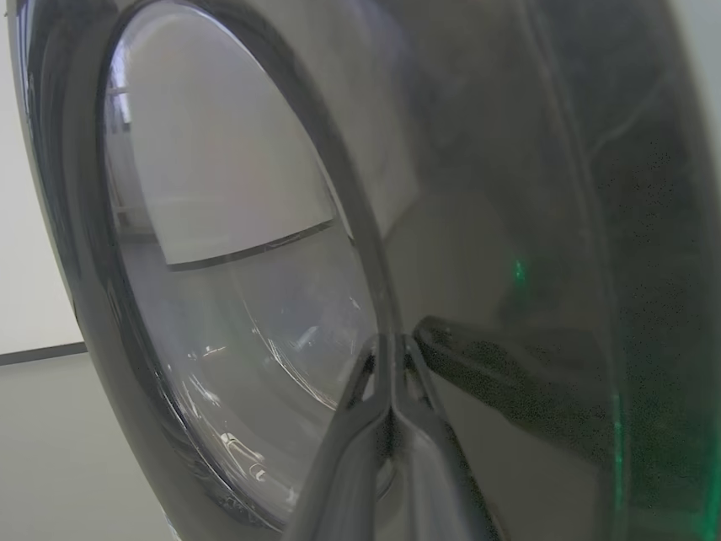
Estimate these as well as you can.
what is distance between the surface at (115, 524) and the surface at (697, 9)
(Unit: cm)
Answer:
Approximately 90.1cm
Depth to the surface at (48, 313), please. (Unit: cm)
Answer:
Approximately 114.7cm
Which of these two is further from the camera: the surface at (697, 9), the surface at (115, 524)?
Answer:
The surface at (115, 524)
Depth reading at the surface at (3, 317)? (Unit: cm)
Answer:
Approximately 112.7cm
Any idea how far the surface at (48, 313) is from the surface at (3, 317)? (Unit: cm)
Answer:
Approximately 11.4cm
